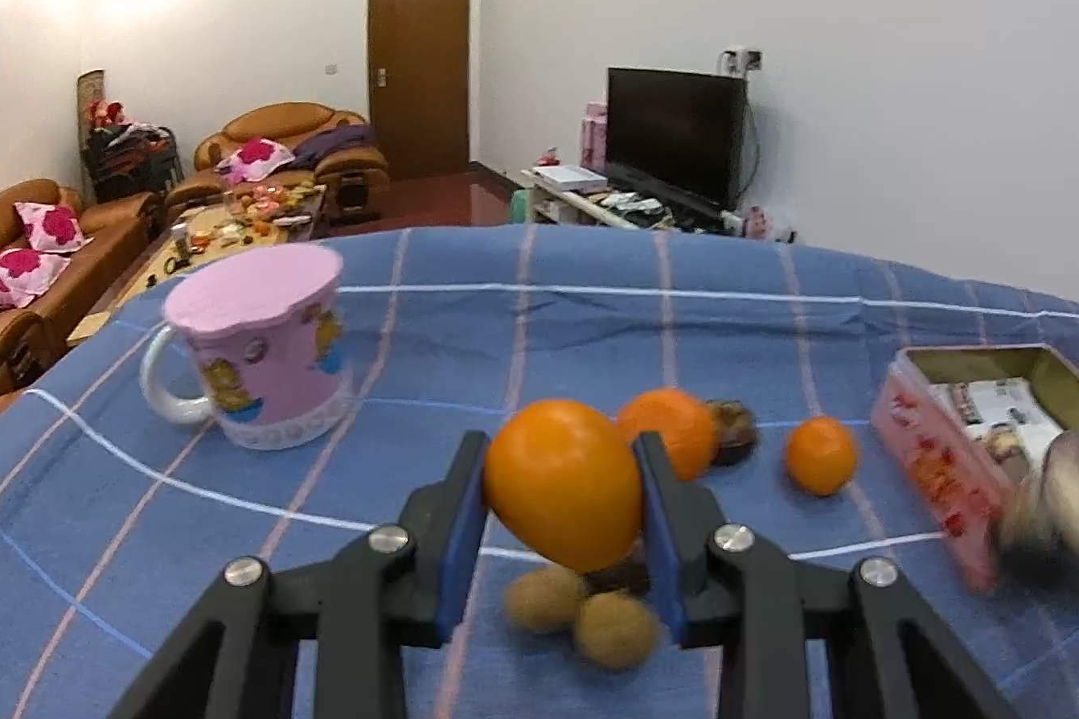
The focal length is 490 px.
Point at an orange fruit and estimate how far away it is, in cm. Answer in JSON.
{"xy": [564, 485], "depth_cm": 9.3}
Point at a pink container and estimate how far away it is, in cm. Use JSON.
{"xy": [255, 318], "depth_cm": 18.6}
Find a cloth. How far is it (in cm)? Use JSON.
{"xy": [581, 307], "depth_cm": 31.0}
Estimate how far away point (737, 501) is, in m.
0.210
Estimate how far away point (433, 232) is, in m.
0.342
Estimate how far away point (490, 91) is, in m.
3.778
